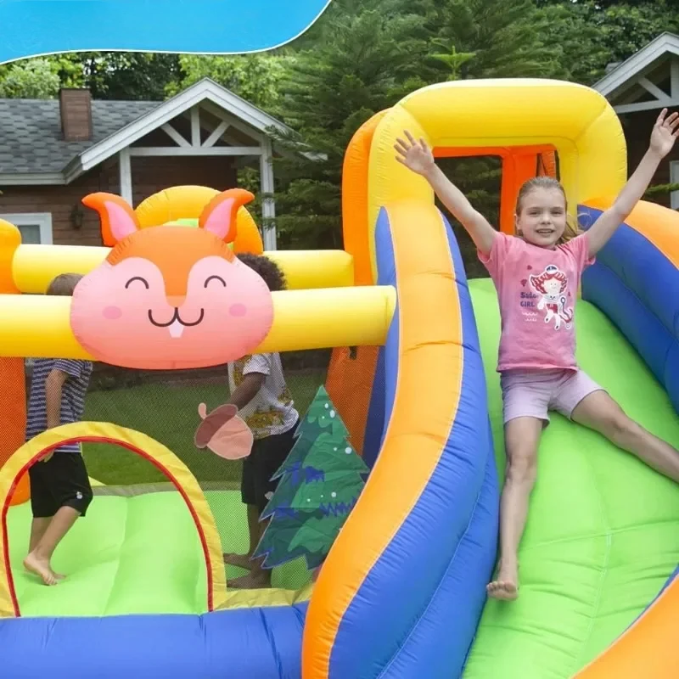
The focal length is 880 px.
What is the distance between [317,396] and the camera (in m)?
2.65

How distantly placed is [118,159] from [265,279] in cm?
707

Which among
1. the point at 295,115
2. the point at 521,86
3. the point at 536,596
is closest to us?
the point at 536,596

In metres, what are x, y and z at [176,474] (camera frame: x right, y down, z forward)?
(-0.50, 0.41, 2.68)

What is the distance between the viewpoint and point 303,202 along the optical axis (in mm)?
9094

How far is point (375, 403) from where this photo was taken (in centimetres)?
300

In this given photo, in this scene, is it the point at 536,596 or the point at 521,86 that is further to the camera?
the point at 521,86

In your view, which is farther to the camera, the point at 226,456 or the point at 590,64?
the point at 590,64

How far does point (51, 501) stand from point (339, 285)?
4.46ft

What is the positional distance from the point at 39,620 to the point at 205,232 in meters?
1.23

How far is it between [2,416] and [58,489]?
417 millimetres

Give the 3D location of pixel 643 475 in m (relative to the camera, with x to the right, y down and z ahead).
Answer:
(0.86, 0.38, 2.49)

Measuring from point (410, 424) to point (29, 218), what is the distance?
8017 mm

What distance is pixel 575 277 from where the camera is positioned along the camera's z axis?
2.68 meters

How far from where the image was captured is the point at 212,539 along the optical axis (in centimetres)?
269

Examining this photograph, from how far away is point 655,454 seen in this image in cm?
248

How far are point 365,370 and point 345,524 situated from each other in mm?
1046

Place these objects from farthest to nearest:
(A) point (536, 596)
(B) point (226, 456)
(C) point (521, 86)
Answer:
(C) point (521, 86) > (B) point (226, 456) > (A) point (536, 596)

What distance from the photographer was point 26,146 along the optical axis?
9719 mm

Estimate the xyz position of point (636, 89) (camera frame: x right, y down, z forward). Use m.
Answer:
(3.30, -2.78, 9.84)

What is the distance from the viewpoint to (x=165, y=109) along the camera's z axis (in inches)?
360

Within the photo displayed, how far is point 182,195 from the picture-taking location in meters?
4.08

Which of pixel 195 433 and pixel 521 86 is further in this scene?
pixel 521 86
